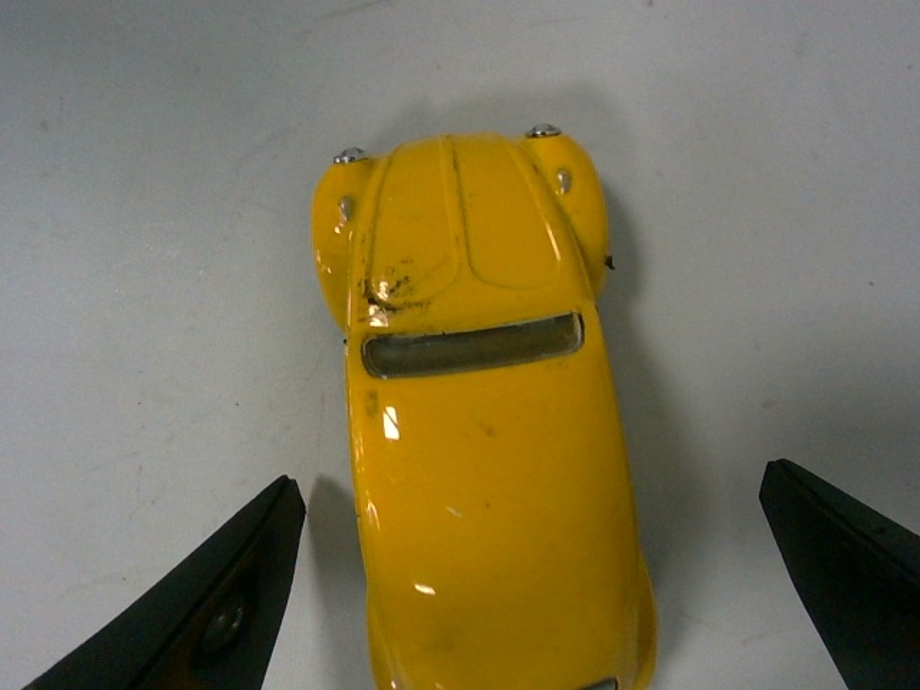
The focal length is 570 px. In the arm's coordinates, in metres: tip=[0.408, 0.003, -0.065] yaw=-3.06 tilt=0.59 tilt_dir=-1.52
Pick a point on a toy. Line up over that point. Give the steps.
Toy: pixel (482, 433)
Spot straight below the gripper: (505, 480)
Offset right in the image ≈ -0.005 m
Offset up in the image ≈ 0.009 m
Image right, in the arm's axes = (cos(yaw), sin(yaw)) = (cos(-3.06), sin(-3.06)) = (-0.997, -0.082)
Image up, in the arm's axes = (-sin(yaw), cos(yaw)) = (0.082, -0.997)
Move = offset right * image right + offset up * image up = -0.005 * (-0.997, -0.082) + 0.009 * (0.082, -0.997) = (0.006, -0.009) m
Target = tip + move = (0.408, 0.003) + (0.006, -0.009) = (0.414, -0.006) m
Distance to move = sqrt(0.006^2 + (-0.009)^2) = 0.011 m
Lined up already (within 0.02 m)? 0.011 < 0.02, so yes
